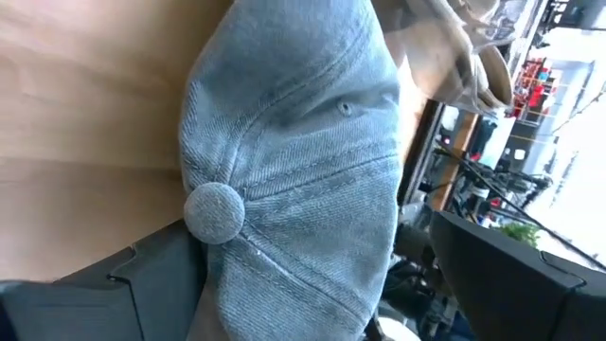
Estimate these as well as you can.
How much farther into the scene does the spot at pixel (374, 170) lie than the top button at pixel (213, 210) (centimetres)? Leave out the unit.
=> 2.4
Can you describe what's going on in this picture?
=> A denim cap sits between the dark jaws of a gripper, with a plain brown surface behind it. Something wrapped in clear plastic is near the top. Off to the right is a cluttered, brightly lit room with cables and equipment.
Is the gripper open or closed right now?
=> Open
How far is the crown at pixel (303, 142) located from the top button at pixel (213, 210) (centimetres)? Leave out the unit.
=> 3.5
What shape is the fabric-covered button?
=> Round and domed
